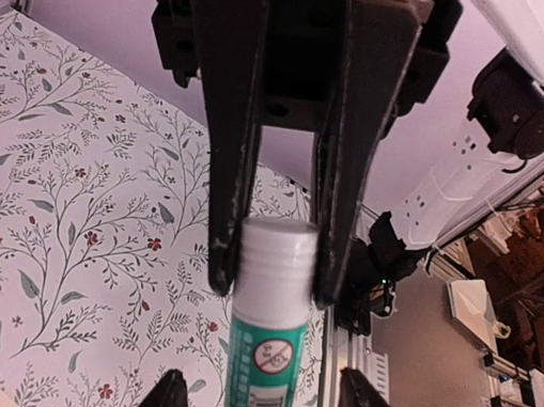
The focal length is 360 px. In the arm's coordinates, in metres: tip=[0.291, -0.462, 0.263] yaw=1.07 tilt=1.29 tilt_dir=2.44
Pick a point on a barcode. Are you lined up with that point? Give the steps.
Barcode: pixel (266, 400)
Spot straight below the gripper: (263, 385)
Gap right in the image ≈ -0.005 m
Gap up in the image ≈ -0.007 m
Image right, in the arm's axes = (cos(yaw), sin(yaw)) = (cos(1.07), sin(1.07)) = (0.480, 0.877)
Image up, in the arm's axes = (-sin(yaw), cos(yaw)) = (-0.877, 0.480)
Move = gap right * image right + gap up * image up = -0.005 * (0.480, 0.877) + (-0.007) * (-0.877, 0.480) = (0.004, -0.008) m
Goal = tip + move = (0.291, -0.462) + (0.004, -0.008) = (0.295, -0.470) m
Distance to move = sqrt(0.004^2 + (-0.008)^2) = 0.009 m
Lined up (within 0.02 m)? 0.009 < 0.02, so yes
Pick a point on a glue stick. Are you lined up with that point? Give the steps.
Glue stick: pixel (270, 301)
Spot straight below the gripper: (263, 385)
Gap right in the image ≈ -0.017 m
Gap up in the image ≈ 0.010 m
Image right, in the arm's axes = (cos(yaw), sin(yaw)) = (cos(1.07), sin(1.07)) = (0.480, 0.877)
Image up, in the arm's axes = (-sin(yaw), cos(yaw)) = (-0.877, 0.480)
Move = gap right * image right + gap up * image up = -0.017 * (0.480, 0.877) + 0.010 * (-0.877, 0.480) = (-0.017, -0.010) m
Goal = tip + move = (0.291, -0.462) + (-0.017, -0.010) = (0.274, -0.472) m
Distance to move = sqrt((-0.017)^2 + (-0.010)^2) = 0.01972 m
Lined up (within 0.02 m)? 0.01972 < 0.02, so yes
